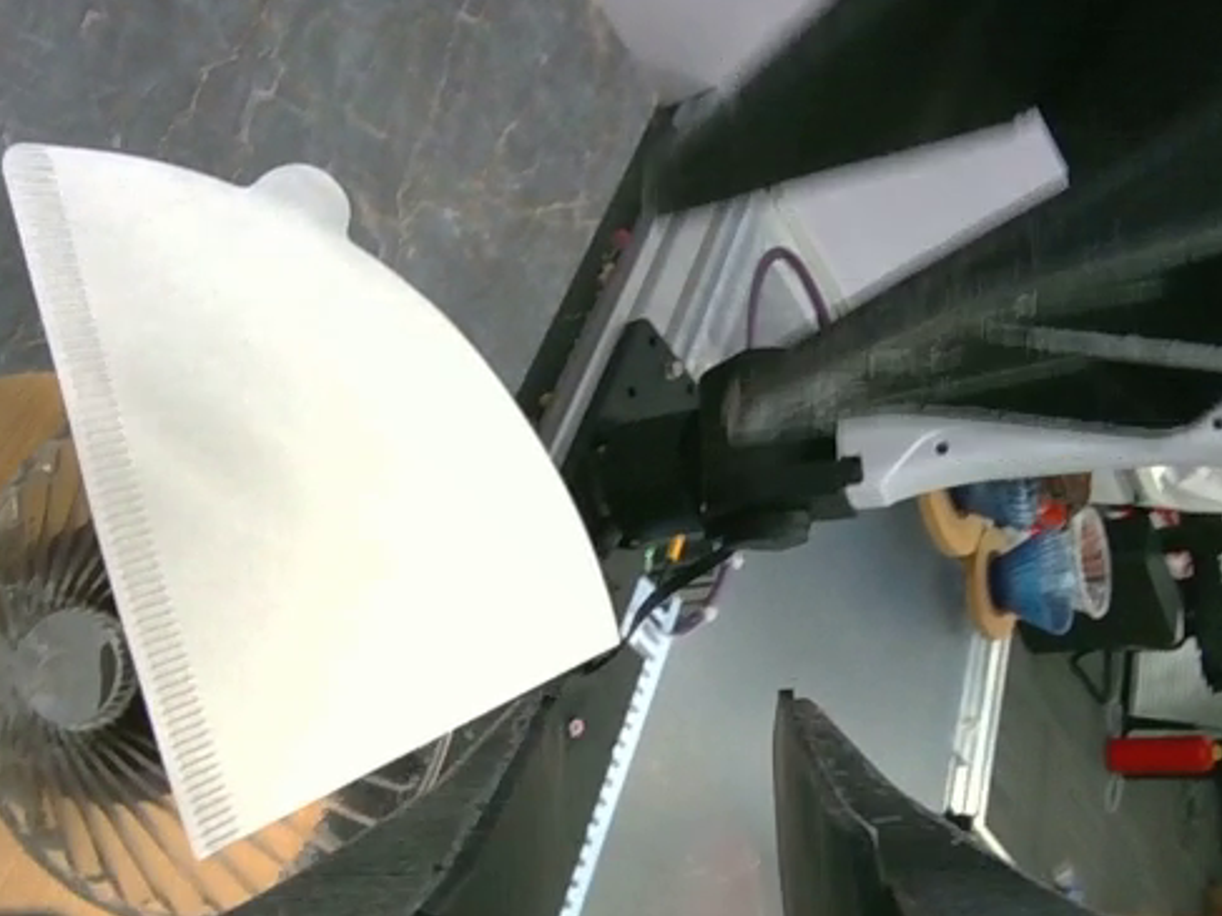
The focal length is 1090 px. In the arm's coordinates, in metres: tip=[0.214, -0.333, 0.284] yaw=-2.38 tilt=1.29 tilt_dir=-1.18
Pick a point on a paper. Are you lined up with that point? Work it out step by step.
Paper: pixel (360, 591)
Where the gripper would land if it went straight down: (326, 745)
Offset right in the image ≈ 0.001 m
Offset up in the image ≈ 0.029 m
Image right, in the arm's axes = (cos(yaw), sin(yaw)) = (cos(-2.38), sin(-2.38)) = (-0.724, -0.690)
Image up, in the arm's axes = (-sin(yaw), cos(yaw)) = (0.690, -0.724)
Move = offset right · image right + offset up · image up = 0.001 · (-0.724, -0.690) + 0.029 · (0.690, -0.724) = (0.019, -0.022) m
New position = tip + move = (0.214, -0.333) + (0.019, -0.022) = (0.233, -0.355) m
Length of the move = √(0.019² + (-0.022)²) = 0.029 m
Lined up (within 0.02 m)? 0.029 ≥ 0.02, so no
